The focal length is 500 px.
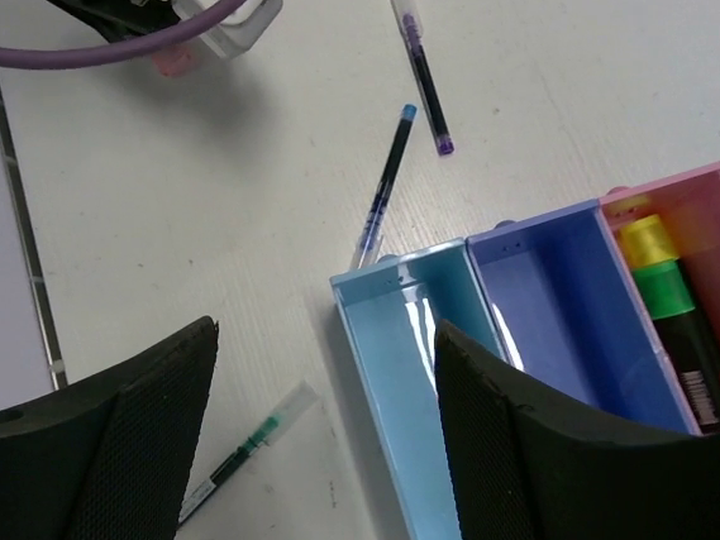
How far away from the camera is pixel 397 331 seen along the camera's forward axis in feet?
1.06

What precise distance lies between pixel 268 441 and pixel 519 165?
0.25 meters

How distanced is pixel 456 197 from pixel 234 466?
228mm

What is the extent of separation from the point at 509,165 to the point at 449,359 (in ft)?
0.84

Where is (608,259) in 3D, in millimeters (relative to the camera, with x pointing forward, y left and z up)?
(268, -133, 5)

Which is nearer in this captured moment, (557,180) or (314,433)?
(314,433)

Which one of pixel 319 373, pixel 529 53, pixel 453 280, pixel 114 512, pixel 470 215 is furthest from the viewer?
pixel 529 53

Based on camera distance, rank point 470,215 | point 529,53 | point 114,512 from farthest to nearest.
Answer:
point 529,53
point 470,215
point 114,512

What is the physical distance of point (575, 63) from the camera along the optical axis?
0.37 m

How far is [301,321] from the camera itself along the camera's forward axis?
1.076ft

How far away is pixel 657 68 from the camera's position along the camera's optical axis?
1.204 feet

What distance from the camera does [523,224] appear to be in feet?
0.86

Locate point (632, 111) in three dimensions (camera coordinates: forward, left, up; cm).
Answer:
(36.0, -19.5, 11.4)

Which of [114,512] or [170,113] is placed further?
[170,113]

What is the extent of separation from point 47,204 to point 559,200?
0.36 metres

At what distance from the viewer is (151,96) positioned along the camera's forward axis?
0.36 meters

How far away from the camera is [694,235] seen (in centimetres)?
30.4

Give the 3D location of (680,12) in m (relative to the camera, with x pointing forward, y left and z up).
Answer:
(0.377, -0.240, 0.193)

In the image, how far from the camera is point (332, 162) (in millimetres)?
353

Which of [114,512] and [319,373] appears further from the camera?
[319,373]

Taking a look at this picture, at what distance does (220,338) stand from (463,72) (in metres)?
0.26

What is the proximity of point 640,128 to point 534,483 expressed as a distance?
359 mm

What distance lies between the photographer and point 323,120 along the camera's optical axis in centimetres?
36.0
